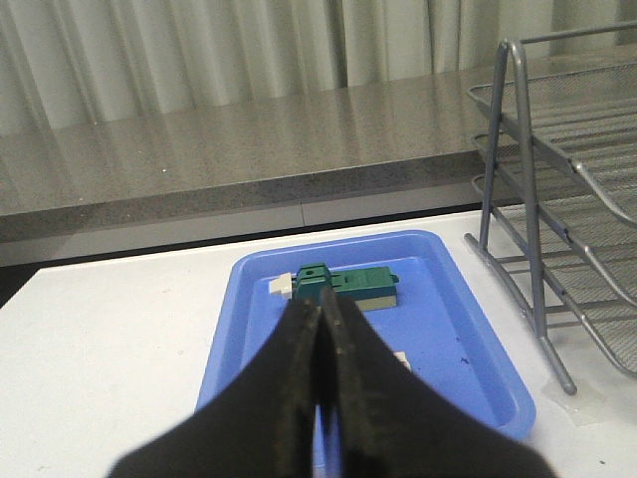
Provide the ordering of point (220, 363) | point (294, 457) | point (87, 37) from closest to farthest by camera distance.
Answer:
1. point (294, 457)
2. point (220, 363)
3. point (87, 37)

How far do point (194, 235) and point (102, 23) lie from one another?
68.1 centimetres

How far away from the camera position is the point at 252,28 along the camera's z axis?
1127 mm

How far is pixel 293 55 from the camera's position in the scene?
3.807ft

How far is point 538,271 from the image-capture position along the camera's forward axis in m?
0.437

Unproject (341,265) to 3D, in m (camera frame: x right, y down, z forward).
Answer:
(0.029, 0.063, 0.631)

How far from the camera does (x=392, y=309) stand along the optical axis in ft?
1.758

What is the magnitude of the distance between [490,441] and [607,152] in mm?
465

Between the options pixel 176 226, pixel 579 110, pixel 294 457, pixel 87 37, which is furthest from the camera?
pixel 87 37

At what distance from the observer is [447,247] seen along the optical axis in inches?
25.40

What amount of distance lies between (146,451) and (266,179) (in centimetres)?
64.7

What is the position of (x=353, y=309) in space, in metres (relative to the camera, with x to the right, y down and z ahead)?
(0.008, 0.021, 0.110)

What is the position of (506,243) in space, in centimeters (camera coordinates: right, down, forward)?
(23.7, 3.4, 62.2)

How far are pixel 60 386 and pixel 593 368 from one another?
51.2 cm

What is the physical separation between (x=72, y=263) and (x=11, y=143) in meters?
0.585

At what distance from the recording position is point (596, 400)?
0.399 meters

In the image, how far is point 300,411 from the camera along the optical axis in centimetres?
7.8

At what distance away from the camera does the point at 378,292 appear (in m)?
0.530

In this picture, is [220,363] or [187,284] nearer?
[220,363]

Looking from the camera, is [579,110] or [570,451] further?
[579,110]

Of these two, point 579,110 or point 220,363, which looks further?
point 579,110

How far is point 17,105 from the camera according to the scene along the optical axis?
4.028 ft

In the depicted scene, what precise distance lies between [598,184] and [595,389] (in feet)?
0.603
